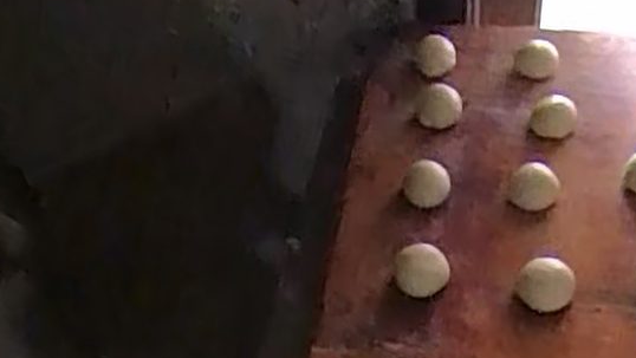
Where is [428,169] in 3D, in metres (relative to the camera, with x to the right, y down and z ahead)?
(0.077, -0.007, 0.615)

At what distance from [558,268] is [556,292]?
0.015 m

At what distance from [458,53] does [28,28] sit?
31.8 centimetres

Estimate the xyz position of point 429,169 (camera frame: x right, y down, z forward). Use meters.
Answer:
(0.077, -0.007, 0.614)

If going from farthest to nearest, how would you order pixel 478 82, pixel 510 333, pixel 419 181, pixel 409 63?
pixel 409 63, pixel 478 82, pixel 419 181, pixel 510 333

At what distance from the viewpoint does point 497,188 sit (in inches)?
24.06

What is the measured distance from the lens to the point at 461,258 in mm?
571

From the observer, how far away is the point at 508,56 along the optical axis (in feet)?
2.418

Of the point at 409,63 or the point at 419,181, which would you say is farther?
the point at 409,63

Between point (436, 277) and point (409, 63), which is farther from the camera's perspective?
point (409, 63)

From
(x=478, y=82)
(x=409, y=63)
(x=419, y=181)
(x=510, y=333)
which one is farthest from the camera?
(x=409, y=63)

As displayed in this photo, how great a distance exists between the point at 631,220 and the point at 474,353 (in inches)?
6.28

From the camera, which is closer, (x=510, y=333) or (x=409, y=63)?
(x=510, y=333)

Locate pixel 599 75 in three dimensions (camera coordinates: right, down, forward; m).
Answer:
(0.223, -0.083, 0.689)

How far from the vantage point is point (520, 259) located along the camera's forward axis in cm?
55.8

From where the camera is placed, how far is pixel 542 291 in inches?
21.18

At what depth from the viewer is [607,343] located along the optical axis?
514 mm

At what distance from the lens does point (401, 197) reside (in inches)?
24.33

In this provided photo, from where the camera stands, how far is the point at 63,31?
553 millimetres

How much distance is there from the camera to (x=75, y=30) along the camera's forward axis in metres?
0.551

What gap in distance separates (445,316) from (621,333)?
108 millimetres

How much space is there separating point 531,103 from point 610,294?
0.613 feet

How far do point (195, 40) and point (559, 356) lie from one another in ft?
0.914
